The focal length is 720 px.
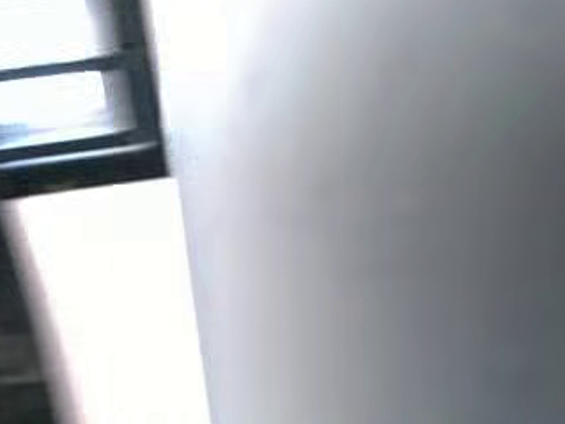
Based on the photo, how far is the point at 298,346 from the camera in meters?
0.062

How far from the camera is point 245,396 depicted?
6.7 centimetres

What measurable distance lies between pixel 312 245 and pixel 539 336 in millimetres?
20

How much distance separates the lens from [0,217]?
86.8 centimetres

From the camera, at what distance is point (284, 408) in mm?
64

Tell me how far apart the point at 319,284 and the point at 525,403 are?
1.9 centimetres

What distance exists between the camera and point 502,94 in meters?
0.053

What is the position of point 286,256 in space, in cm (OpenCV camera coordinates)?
(0.0, 0.4, 6.2)

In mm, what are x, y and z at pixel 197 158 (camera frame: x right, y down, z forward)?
(-8, -5, 66)

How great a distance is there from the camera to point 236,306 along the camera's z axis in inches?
2.59

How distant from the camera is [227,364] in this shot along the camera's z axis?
0.225 feet

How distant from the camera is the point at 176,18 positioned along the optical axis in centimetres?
6.5

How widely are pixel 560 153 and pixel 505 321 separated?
13mm

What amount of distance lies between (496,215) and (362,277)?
0.47 inches

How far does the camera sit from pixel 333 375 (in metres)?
0.060

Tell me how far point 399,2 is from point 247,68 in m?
0.014

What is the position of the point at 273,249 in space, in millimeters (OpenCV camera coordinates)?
(-1, 3, 62)
